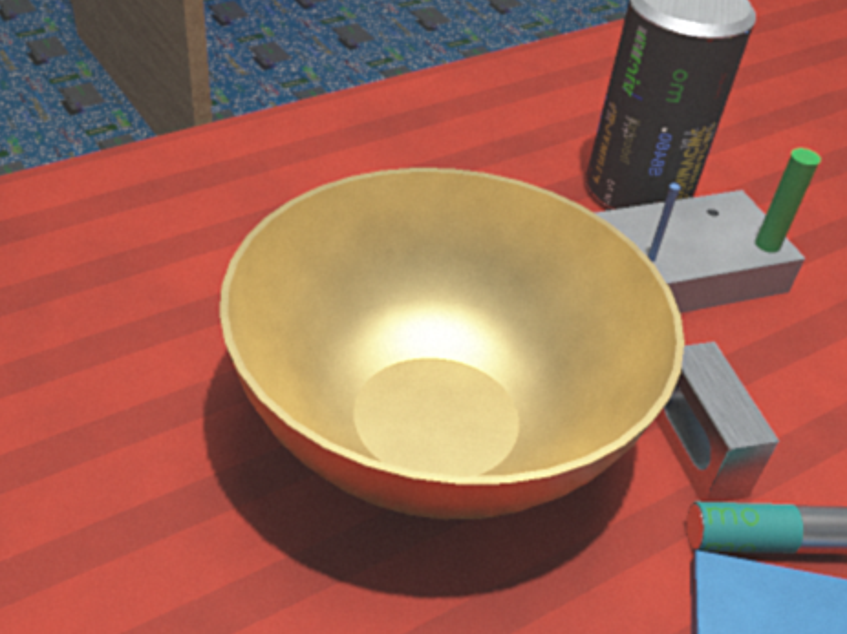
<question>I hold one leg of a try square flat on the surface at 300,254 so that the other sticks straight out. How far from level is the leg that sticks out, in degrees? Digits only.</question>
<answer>20</answer>
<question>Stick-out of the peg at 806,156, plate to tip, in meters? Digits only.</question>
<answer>0.056</answer>
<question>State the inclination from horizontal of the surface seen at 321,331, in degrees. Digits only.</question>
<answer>47</answer>
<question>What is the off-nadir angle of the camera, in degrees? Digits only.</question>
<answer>48</answer>
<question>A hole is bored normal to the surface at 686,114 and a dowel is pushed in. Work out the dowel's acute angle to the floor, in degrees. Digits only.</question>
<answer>0</answer>
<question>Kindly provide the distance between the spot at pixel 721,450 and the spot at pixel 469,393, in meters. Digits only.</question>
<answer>0.119</answer>
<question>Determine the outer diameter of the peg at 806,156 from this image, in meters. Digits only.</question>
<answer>0.014</answer>
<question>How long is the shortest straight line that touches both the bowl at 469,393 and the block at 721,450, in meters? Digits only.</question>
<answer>0.019</answer>
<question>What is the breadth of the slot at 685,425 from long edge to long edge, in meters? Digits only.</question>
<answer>0.020</answer>
